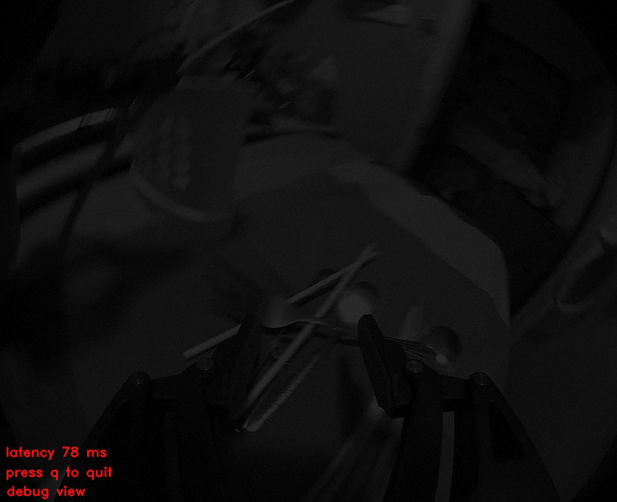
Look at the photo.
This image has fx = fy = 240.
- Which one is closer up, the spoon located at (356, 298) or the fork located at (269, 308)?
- The fork
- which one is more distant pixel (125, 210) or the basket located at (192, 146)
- Pixel (125, 210)
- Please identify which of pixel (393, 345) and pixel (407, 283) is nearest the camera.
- Pixel (393, 345)
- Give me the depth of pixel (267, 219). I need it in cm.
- 23.9 cm
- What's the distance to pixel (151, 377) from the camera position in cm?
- 10.0 cm
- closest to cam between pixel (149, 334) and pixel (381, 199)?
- Pixel (149, 334)
